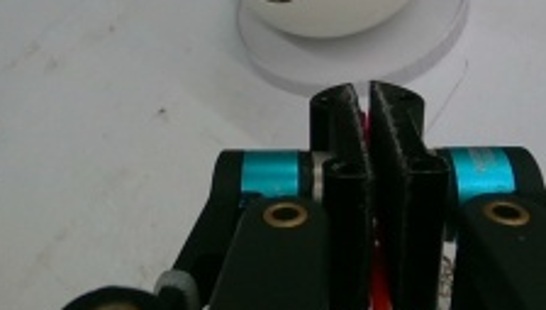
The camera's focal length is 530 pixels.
> Measure the point at (71, 111) to the point at (422, 8), straight line. Answer in inches.
Just about 10.4 in.
> Where along the depth axis is the point at (391, 299), counting from the camera, in inches?
3.5 in, roughly.
> What is the distance between the camera and the point at (510, 52), in inches?
About 12.7 in from the camera.
> The point at (510, 52) from the point at (391, 299), distance, in inches?
It's about 11.1 in.
> Find the real distance, not the image one, between the point at (474, 28) and the point at (461, 184). Answer in inches.
About 11.5 in.
